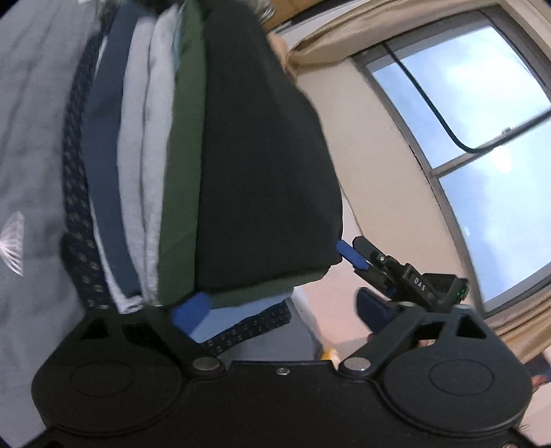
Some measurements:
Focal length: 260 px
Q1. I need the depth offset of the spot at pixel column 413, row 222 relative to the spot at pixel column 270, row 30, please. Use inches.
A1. -8.7

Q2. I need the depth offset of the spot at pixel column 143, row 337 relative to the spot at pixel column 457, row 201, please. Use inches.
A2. -37.2

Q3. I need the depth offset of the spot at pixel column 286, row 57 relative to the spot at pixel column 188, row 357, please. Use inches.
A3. 40.6

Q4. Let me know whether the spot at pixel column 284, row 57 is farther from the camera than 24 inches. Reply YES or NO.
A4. YES

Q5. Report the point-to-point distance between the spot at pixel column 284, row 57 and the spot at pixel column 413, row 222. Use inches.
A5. 39.1

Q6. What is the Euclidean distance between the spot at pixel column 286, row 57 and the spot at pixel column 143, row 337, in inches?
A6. 53.4

